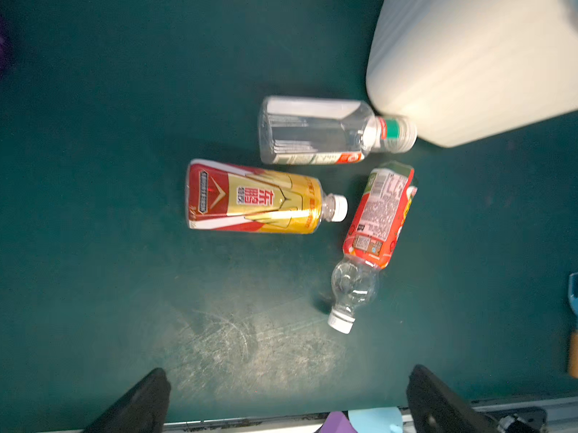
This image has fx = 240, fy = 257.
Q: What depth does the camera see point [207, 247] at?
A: 293 millimeters
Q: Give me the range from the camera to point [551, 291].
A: 463 millimeters
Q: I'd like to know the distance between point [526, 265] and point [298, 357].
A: 453 millimeters
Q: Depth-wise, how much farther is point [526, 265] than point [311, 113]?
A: 161 millimeters
